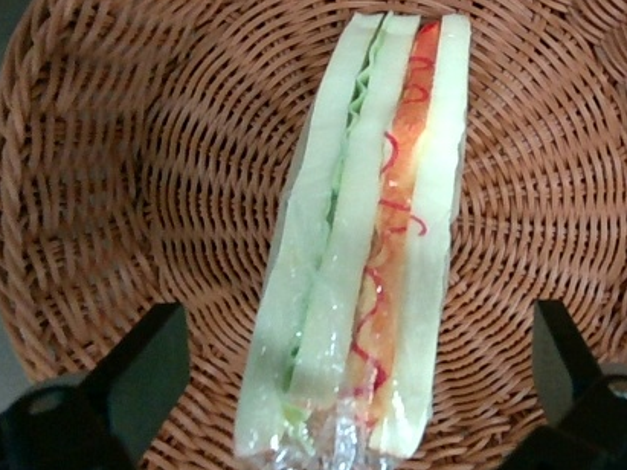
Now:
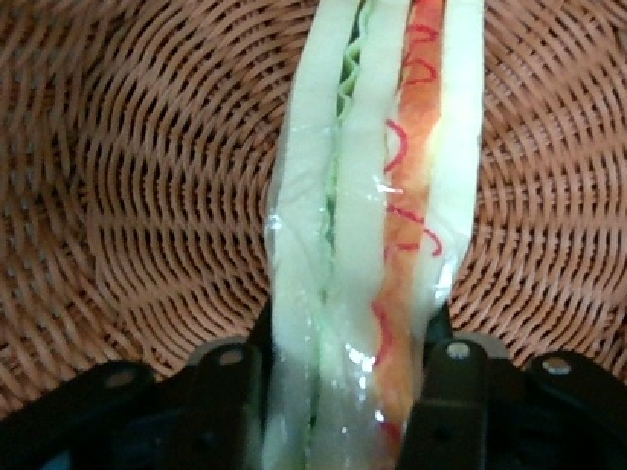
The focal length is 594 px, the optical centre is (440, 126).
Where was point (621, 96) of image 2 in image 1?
[601, 102]
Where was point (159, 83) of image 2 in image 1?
[209, 114]
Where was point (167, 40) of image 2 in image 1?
[214, 77]
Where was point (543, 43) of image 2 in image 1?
[531, 60]
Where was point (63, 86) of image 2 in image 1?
[129, 121]
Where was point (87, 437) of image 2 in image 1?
on the gripper
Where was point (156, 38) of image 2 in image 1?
[205, 77]
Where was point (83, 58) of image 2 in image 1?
[145, 97]
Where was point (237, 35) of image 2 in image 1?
[272, 70]
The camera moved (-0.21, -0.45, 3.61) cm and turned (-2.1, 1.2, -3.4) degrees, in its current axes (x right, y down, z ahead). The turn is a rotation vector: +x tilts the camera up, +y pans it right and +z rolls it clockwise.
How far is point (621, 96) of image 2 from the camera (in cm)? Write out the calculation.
Match in image 1: (601, 102)
Lens distortion: small
Corrected for the turn = (601, 102) rotated by (2.1, -1.2, 3.4) degrees = (590, 90)
Disparity in x = 590 − 621 = -31 px
Pixels from centre = 590 − 440 = 150 px
Depth = (focal length × move right − pixels from centre × move ahead) / disparity = (594 × (-0.21) − 150 × 3.61) / (-31) = (-124.74 − 541.5) / (-31) = -666.24 / (-31) = 21.5 cm
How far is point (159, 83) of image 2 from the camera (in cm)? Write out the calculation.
Match in image 1: (209, 114)
Lens distortion: small
Corrected for the turn = (209, 114) rotated by (2.1, -1.2, 3.4) degrees = (196, 78)
Disparity in x = 196 − 159 = 37 px
Pixels from centre = 196 − 440 = -244 px
Depth = (focal length × move right − pixels from centre × move ahead) / disparity = (594 × (-0.21) − (-244) × 3.61) / 37 = (-124.74 − (-880.84)) / 37 = 756.1 / 37 = 20.4 cm
